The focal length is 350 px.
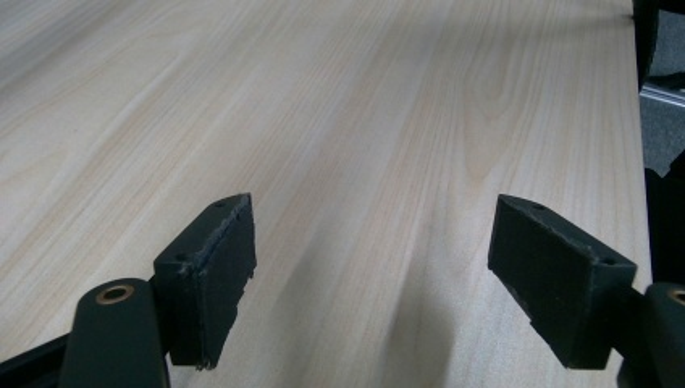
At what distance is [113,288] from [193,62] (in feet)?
0.48

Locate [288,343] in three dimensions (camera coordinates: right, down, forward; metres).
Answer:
(-0.017, 0.049, 0.113)

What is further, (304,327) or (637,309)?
(304,327)

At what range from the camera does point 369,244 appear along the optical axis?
0.13 meters

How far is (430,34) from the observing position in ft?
0.65

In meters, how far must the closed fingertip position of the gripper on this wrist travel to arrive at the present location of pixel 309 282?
0.04

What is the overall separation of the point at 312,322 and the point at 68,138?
0.14 meters

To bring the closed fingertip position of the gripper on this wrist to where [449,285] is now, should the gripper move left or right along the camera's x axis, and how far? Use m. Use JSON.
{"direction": "right", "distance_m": 0.028}

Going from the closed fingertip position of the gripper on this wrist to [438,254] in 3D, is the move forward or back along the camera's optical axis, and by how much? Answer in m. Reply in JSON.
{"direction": "forward", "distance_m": 0.018}

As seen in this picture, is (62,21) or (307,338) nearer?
(307,338)

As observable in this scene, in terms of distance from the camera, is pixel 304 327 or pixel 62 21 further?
pixel 62 21

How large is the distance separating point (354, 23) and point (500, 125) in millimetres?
101

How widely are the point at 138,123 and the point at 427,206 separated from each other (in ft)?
0.44

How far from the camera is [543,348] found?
0.11 m

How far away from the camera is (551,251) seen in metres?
0.07

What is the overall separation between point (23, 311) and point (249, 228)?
0.09 m

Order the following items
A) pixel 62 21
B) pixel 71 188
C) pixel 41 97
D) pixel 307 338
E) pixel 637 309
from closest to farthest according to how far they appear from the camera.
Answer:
pixel 637 309 < pixel 307 338 < pixel 71 188 < pixel 41 97 < pixel 62 21

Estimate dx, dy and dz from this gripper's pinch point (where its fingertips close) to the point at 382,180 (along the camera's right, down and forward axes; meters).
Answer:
(0.006, -0.012, 0.034)

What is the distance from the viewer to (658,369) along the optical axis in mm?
55

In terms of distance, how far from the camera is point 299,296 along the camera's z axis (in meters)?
0.12

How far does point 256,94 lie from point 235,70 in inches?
0.83

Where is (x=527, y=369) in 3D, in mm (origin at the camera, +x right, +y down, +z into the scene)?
(60, 56, 111)

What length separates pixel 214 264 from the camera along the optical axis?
0.232 feet

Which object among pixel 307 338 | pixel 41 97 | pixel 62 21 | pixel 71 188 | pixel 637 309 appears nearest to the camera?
pixel 637 309

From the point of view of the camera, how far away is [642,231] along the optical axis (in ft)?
0.45

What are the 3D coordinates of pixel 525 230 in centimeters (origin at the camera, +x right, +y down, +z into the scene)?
(4.3, 0.9, 8.2)

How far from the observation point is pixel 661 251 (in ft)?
0.73
